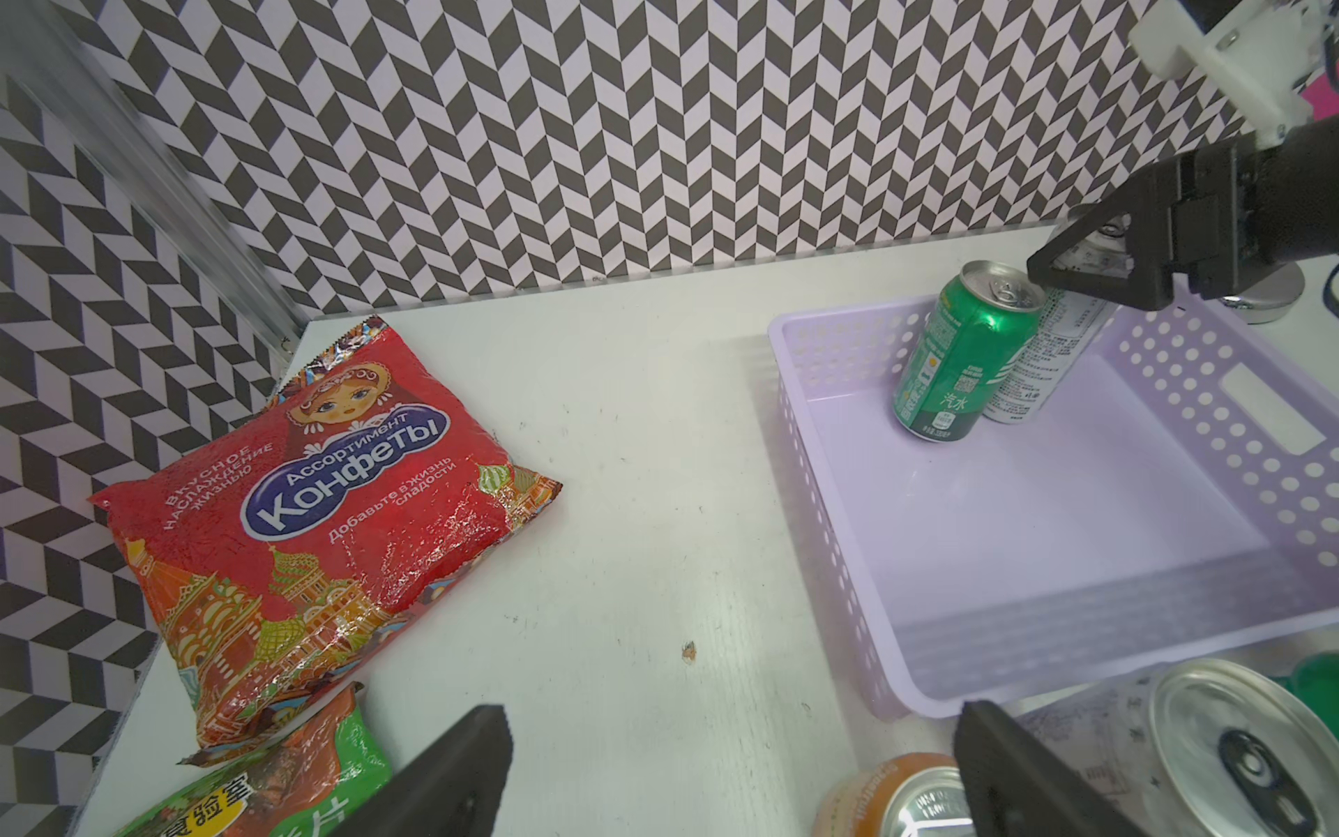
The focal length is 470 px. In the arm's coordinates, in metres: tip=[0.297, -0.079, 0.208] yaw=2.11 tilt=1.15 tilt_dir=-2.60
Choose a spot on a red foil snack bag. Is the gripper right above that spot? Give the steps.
Red foil snack bag: at (295, 538)
Where the gripper would land: (716, 801)
Gap right in the image ≈ -0.267 m
Gap up in the image ≈ 0.128 m
Image right, in the arm's axes = (cos(yaw), sin(yaw)) = (cos(2.11), sin(2.11)) = (-0.513, 0.858)
Image up, in the arm's axes = (-sin(yaw), cos(yaw)) = (-0.858, -0.513)
Move = gap right × image right + gap up × image up = -0.267 × (-0.513, 0.858) + 0.128 × (-0.858, -0.513) = (0.027, -0.295) m
New position = tip + move = (0.297, -0.079) + (0.027, -0.295) = (0.324, -0.374) m
Distance to move = √(0.027² + (-0.295)²) = 0.296 m
Lined up (within 0.02 m)? 0.296 ≥ 0.02, so no
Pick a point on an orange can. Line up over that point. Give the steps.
Orange can: at (904, 797)
Where the gripper would land: (716, 801)
Gap right in the image ≈ 0.065 m
Gap up in the image ≈ -0.006 m
Image right, in the arm's axes = (cos(yaw), sin(yaw)) = (cos(2.11), sin(2.11)) = (-0.513, 0.858)
Image up, in the arm's axes = (-sin(yaw), cos(yaw)) = (-0.858, -0.513)
Move = gap right × image right + gap up × image up = 0.065 × (-0.513, 0.858) + (-0.006) × (-0.858, -0.513) = (-0.028, 0.059) m
New position = tip + move = (0.297, -0.079) + (-0.028, 0.059) = (0.269, -0.020) m
Distance to move = √((-0.028)² + 0.059²) = 0.065 m
Lined up before moving (within 0.02 m)? 0.065 ≥ 0.02, so no
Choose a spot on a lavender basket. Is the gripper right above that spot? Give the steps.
Lavender basket: at (1104, 538)
Where the gripper would land: (716, 801)
Gap right in the image ≈ 0.277 m
Gap up in the image ≈ 0.142 m
Image right, in the arm's axes = (cos(yaw), sin(yaw)) = (cos(2.11), sin(2.11)) = (-0.513, 0.858)
Image up, in the arm's axes = (-sin(yaw), cos(yaw)) = (-0.858, -0.513)
Move = gap right × image right + gap up × image up = 0.277 × (-0.513, 0.858) + 0.142 × (-0.858, -0.513) = (-0.264, 0.165) m
New position = tip + move = (0.297, -0.079) + (-0.264, 0.165) = (0.033, 0.086) m
Distance to move = √((-0.264)² + 0.165²) = 0.311 m
Lined up (within 0.02 m)? 0.311 ≥ 0.02, so no
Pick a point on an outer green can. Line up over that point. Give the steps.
Outer green can: at (983, 321)
Where the gripper would land: (716, 801)
Gap right in the image ≈ 0.172 m
Gap up in the image ≈ 0.223 m
Image right, in the arm's axes = (cos(yaw), sin(yaw)) = (cos(2.11), sin(2.11)) = (-0.513, 0.858)
Image up, in the arm's axes = (-sin(yaw), cos(yaw)) = (-0.858, -0.513)
Move = gap right × image right + gap up × image up = 0.172 × (-0.513, 0.858) + 0.223 × (-0.858, -0.513) = (-0.280, 0.033) m
New position = tip + move = (0.297, -0.079) + (-0.280, 0.033) = (0.017, -0.046) m
Distance to move = √((-0.280)² + 0.033²) = 0.282 m
Lined up before moving (within 0.02 m)? 0.282 ≥ 0.02, so no
